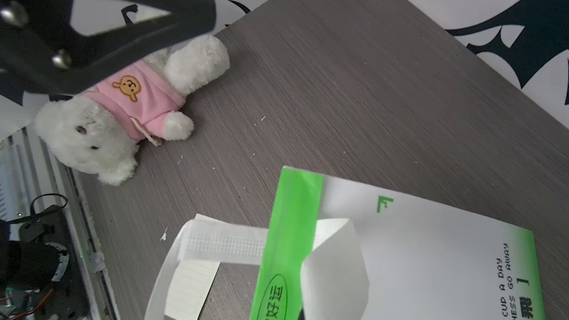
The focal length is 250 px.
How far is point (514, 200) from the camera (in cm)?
35.4
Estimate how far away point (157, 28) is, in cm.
10.4
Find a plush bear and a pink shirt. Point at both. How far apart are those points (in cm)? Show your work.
Plush bear: pixel (93, 127), depth ≈ 37.2 cm
Pink shirt: pixel (135, 93), depth ≈ 40.5 cm
Difference in the image plane ≈ 6.9 cm
Depth difference = 40.5 - 37.2 = 3.3 cm
Total distance = √(difference in the image plane² + depth difference²) = √(6.9² + 3.3²) = 7.6 cm
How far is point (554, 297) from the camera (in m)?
0.310
